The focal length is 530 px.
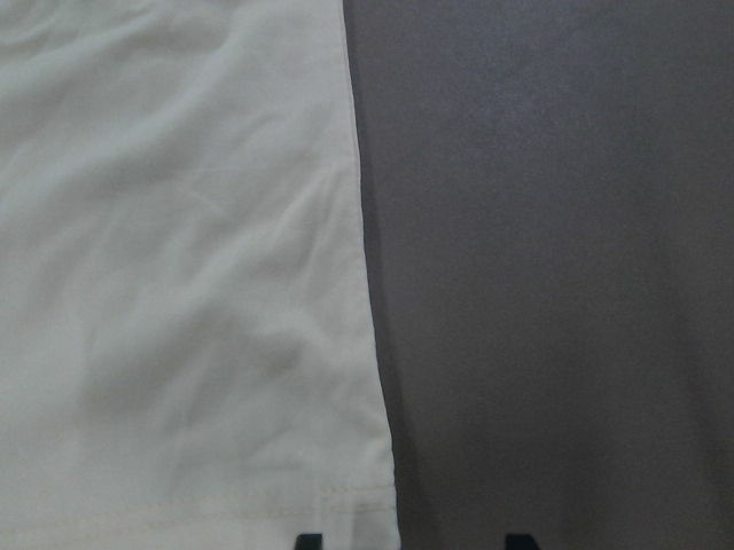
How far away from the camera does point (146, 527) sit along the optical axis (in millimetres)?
167

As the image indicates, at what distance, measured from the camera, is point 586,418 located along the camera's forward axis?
0.171 m

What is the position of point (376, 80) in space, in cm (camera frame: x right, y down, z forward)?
(0.3, -7.4, 20.4)

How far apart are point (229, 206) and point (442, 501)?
4.85 inches

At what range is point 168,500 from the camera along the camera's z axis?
6.65 inches

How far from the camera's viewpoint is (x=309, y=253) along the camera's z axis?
0.611 ft

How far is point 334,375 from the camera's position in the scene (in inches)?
6.92

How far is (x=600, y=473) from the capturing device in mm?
167

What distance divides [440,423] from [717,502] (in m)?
0.088

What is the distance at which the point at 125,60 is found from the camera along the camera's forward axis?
0.679ft

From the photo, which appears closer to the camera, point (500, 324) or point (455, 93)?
point (500, 324)

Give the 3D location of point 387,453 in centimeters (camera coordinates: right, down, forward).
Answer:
(0.6, 5.7, 16.9)

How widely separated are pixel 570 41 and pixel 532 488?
0.164 m

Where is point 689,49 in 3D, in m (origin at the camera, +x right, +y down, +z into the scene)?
(0.122, -0.085, 0.201)

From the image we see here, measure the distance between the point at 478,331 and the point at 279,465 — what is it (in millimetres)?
79

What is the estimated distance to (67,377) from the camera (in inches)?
7.07

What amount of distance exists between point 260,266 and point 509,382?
3.67 inches

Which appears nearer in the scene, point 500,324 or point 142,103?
point 500,324

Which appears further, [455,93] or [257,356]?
[455,93]

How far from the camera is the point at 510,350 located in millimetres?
178

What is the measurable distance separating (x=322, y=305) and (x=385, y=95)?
0.277 ft
